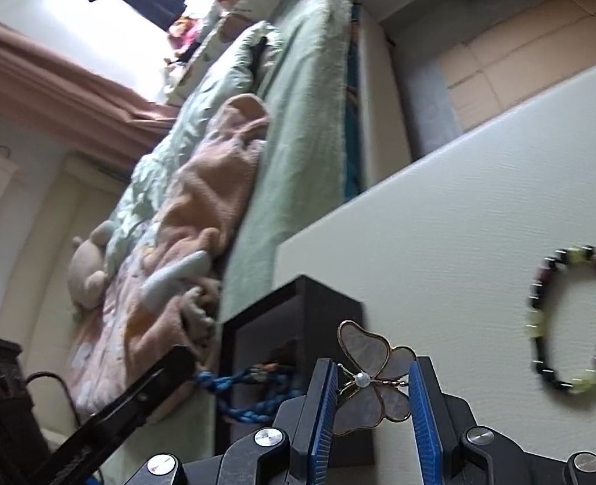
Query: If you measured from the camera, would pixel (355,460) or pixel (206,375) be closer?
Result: Pixel (355,460).
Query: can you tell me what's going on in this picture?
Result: a gripper is holding a butterfly-shaped ornament over a white surface with a dark open box and a beaded bracelet, and there's a bed with rumpled blankets in the background.
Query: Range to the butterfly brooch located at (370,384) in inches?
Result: ~4.6 inches.
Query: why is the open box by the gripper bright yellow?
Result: it isn't yellow, the open box is dark, close to black.
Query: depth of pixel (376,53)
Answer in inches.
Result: ~42.1 inches.
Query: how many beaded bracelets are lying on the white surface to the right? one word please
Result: one
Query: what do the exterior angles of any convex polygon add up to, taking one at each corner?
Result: they always add up to 360 degrees.
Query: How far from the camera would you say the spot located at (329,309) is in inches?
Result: ~9.0 inches.
